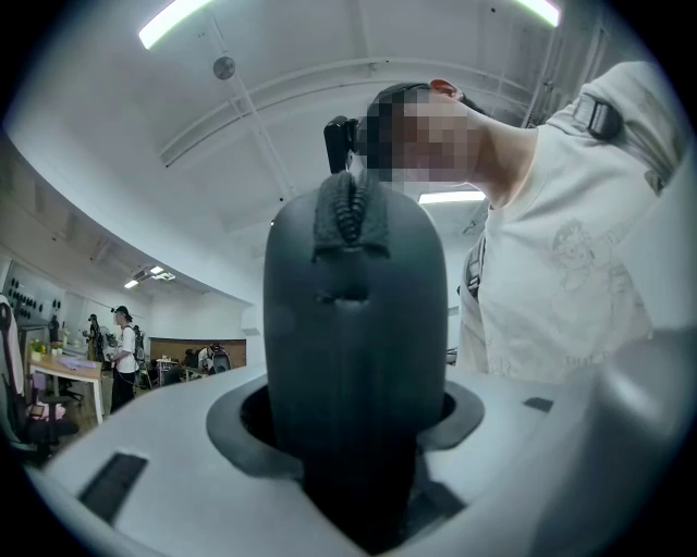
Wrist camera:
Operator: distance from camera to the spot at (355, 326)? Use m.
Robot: 0.05
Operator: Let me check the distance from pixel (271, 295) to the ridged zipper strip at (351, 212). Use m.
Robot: 0.04
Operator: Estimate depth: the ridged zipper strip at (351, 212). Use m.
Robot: 0.05
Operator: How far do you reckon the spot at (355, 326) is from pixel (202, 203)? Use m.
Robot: 3.36
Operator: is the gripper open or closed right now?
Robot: can't tell for sure from this view
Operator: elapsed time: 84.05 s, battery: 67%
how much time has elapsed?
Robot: 84.05 s
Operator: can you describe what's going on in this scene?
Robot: a fisheye view shows a big dark rounded piece in the middle, rising from a pale grey base, with a person in a light shirt leaning in on the right. behind them is a white-walled room with long ceiling lights. on the left there's a wooden table with stuff on it and another person standing further back.
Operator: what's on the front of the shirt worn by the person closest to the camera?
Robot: it has a faint line drawing of a cartoon-like figure with some lettering below it.
